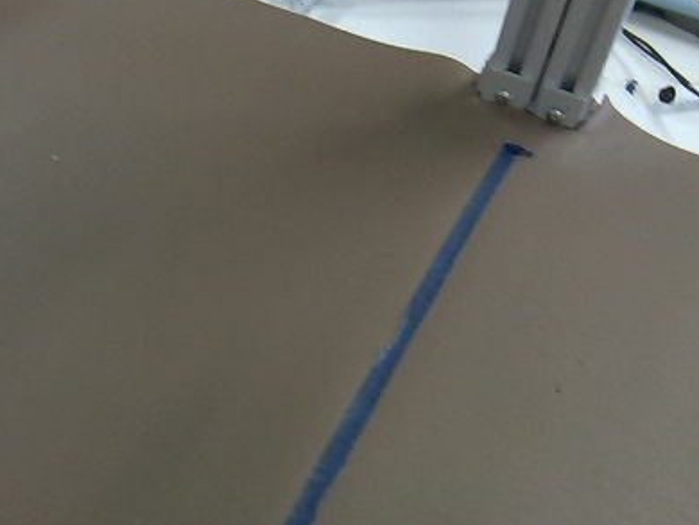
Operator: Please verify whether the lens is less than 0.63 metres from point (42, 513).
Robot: Yes
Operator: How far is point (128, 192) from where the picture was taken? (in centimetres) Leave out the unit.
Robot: 43.0
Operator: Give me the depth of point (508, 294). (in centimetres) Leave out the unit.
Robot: 41.2
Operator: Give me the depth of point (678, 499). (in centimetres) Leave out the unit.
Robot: 34.2
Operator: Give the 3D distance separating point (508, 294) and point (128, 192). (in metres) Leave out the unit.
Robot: 0.201
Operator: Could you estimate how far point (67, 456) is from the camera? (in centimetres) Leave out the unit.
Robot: 32.0
